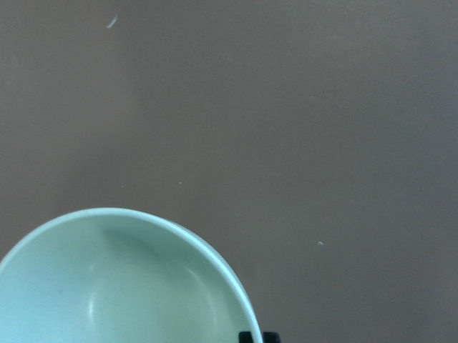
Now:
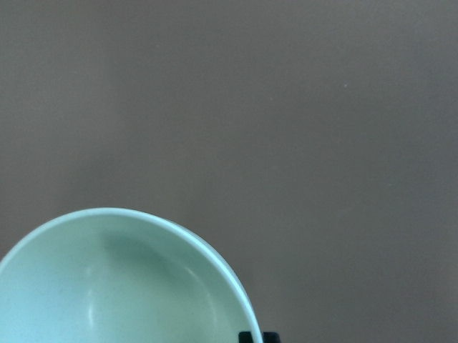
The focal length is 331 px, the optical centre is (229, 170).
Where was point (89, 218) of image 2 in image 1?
moved
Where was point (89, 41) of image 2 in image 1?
out of view
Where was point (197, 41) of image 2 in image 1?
[65, 125]
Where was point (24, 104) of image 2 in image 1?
out of view
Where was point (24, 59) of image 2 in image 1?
out of view
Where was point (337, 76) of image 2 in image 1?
[176, 173]
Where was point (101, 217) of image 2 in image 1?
moved
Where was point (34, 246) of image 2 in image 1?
moved
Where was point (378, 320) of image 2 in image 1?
out of view
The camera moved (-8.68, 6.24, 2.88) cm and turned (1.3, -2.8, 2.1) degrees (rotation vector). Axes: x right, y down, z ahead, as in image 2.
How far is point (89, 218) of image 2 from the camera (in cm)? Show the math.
Match in image 1: it moved, so can't triangulate
Estimated depth ≈ 17.2 cm
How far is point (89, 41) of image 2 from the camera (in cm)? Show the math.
Match in image 1: out of view, so can't triangulate
Estimated depth ≈ 24.3 cm
